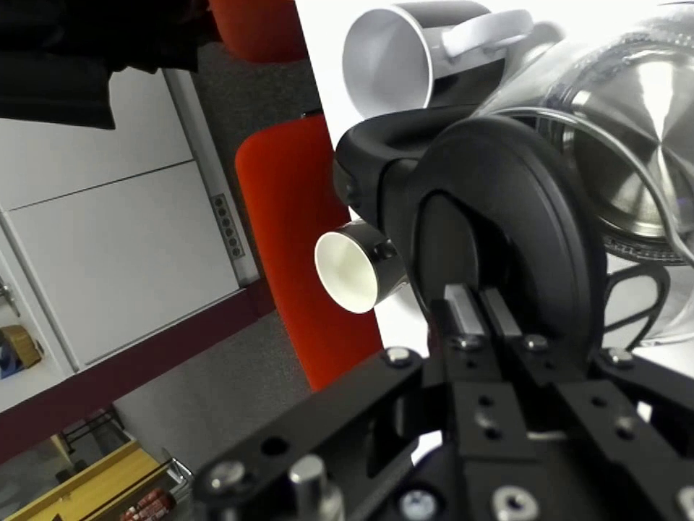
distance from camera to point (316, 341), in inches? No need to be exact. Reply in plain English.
Point (316, 341) lies at roughly 30in from the camera.
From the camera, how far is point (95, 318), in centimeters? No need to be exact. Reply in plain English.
Looking through the camera, point (95, 318) is about 188cm away.
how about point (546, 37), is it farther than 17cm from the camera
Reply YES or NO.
YES
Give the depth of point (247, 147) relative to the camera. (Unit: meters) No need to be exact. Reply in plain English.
The camera sees point (247, 147) at a depth of 0.67m.
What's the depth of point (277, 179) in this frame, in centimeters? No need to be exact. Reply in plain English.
In this image, the depth of point (277, 179) is roughly 68cm.
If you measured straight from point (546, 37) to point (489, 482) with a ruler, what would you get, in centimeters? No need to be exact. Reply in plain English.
Point (546, 37) and point (489, 482) sit about 36cm from each other.
